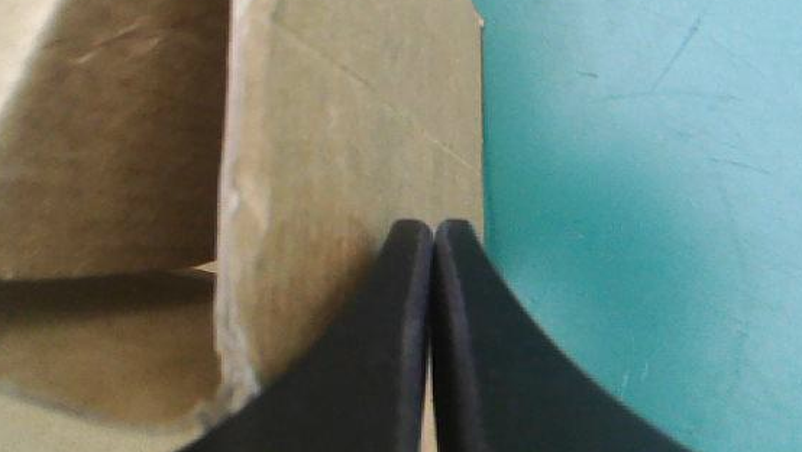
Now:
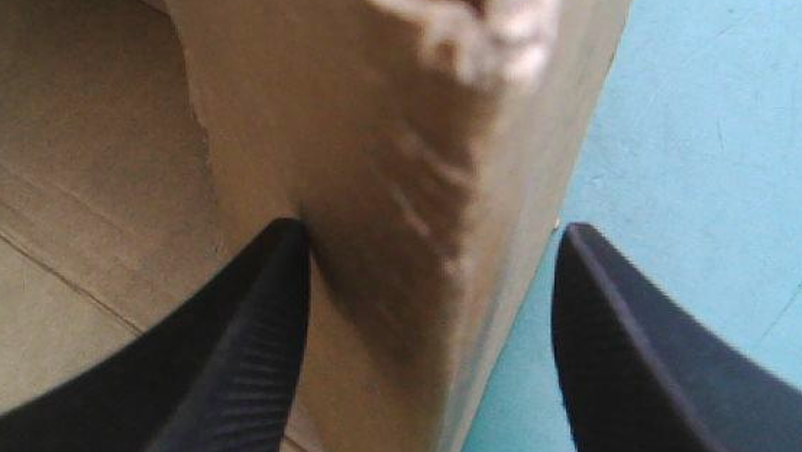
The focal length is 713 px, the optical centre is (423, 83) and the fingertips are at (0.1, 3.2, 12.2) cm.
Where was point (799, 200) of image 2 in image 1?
out of view
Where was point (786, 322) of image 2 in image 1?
[679, 65]
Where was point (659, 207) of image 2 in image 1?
out of view
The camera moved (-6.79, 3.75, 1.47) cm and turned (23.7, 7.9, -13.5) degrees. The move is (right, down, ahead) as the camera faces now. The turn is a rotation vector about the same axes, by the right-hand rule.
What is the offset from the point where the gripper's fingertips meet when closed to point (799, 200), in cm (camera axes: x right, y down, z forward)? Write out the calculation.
In image 1: out of view, so can't triangulate
Depth ~ 23.5 cm
Right of the camera ~ 12.2 cm
Down from the camera ~ 3.8 cm
From the fingertips = (right, down, depth) - fingertips = (12.2, 3.8, 23.5) - (0.1, 3.2, 12.2) = (12.1, 0.6, 11.3) cm
Between the fingers? no
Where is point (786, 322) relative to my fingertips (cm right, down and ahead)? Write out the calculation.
In image 1: (679, 65)
Lens distortion: small
Corrected for the turn = (679, 65) rotated by (-23.7, -7.9, 13.5) degrees = (552, 421)
Parallax in x = 552 - 786 = -234 px
Pixels from centre = 552 - 423 = 129 px
Depth = (focal length * move right - pixels from centre * move ahead) / parallax = (713 * (-6.79) - 129 * 1.47) / (-234) = (-4841.27 - 189.63) / (-234) = -5030.9 / (-234) = 21.5 cm
Right of the camera ~ 10.8 cm
Down from the camera ~ 7.1 cm
From the fingertips = (right, down, depth) - fingertips = (10.8, 7.1, 21.5) - (0.1, 3.2, 12.2) = (10.7, 3.9, 9.3) cm
Between the fingers? no
